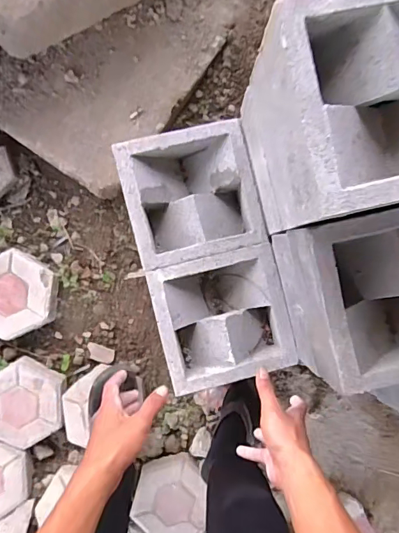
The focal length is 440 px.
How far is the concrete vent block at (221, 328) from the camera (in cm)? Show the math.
Edge pixels: (158, 334), (285, 302)
True size ≈ 21.0 cm
Apparent size = √((285 - 158)² + (334 - 302)²) = 131 px
Depth = focal length · true size / apparent size = 440 · 21.0 / 131 = 70.5 cm
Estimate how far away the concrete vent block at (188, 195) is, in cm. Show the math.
Edge pixels: (174, 131), (205, 256)
True size ≈ 20.6 cm
Apparent size = √((205 - 174)² + (256 - 131)²) = 129 px
Depth = focal length · true size / apparent size = 440 · 20.6 / 129 = 70.3 cm
